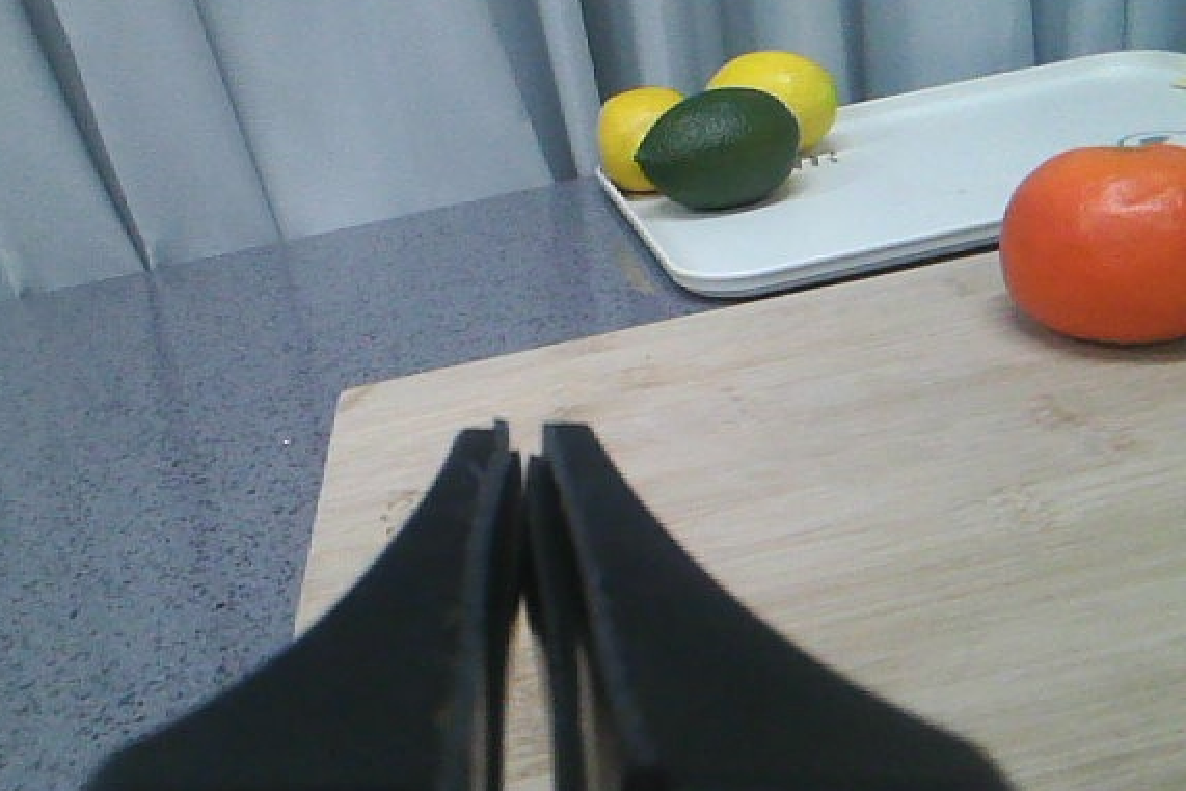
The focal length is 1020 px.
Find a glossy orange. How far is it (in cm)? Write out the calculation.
Position in the image: (1095, 219)
Edge pixels: (1092, 148), (1092, 339)
Apparent span = 339 - 148 = 191 px
True span ≈ 5.9 cm
Distance = focal length × true span / apparent span = 1020 × 5.9 / 191 = 31.5 cm
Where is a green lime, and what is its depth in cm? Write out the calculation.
Position in the image: (721, 146)
Edge pixels: (638, 148), (796, 148)
Apparent span = 796 - 638 = 158 px
True span ≈ 8.2 cm
Distance = focal length × true span / apparent span = 1020 × 8.2 / 158 = 52.9 cm
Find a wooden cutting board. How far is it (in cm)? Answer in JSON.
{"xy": [933, 486], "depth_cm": 26.0}
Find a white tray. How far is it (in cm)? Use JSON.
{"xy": [910, 181], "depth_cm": 54.3}
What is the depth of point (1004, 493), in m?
0.252
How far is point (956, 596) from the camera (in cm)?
22.1
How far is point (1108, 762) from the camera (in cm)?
17.5
